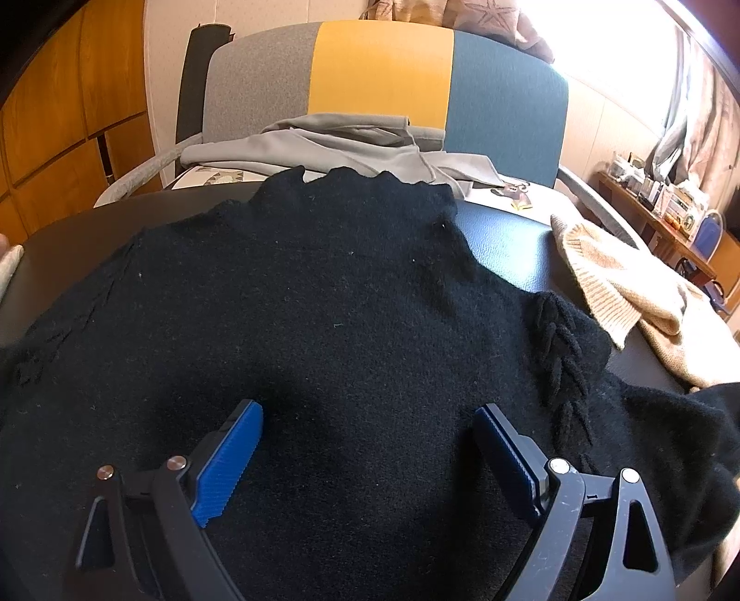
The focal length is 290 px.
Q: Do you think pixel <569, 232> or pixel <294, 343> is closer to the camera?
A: pixel <294, 343>
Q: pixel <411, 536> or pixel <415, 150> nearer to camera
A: pixel <411, 536>
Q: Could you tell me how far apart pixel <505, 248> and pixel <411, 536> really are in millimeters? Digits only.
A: 231
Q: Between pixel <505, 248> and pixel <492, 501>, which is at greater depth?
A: pixel <505, 248>
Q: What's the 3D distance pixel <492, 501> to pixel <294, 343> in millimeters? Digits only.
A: 114
